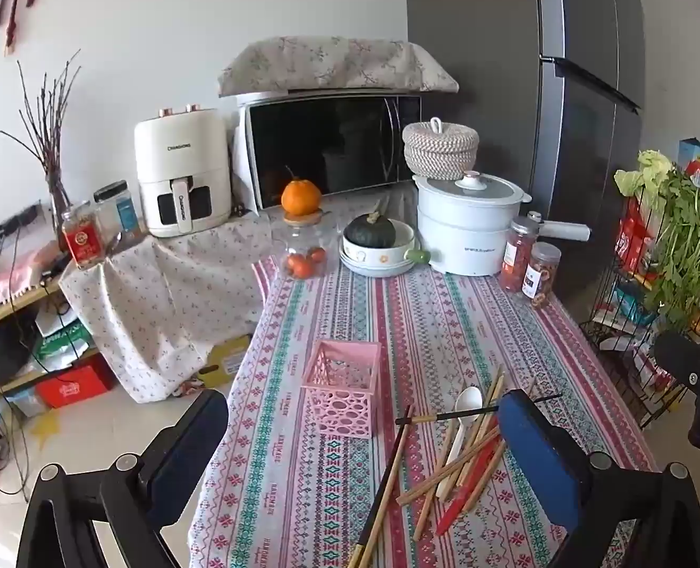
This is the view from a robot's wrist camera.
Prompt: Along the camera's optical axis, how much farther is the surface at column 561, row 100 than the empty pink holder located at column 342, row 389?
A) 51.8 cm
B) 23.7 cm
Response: B

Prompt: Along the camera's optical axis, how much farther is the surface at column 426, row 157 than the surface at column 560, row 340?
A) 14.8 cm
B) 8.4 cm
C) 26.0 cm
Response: A

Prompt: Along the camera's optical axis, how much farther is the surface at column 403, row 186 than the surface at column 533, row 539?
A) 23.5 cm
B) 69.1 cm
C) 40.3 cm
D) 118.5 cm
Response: B

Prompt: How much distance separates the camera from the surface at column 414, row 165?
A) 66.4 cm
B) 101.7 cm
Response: A

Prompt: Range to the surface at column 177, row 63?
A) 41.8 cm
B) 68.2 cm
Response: B

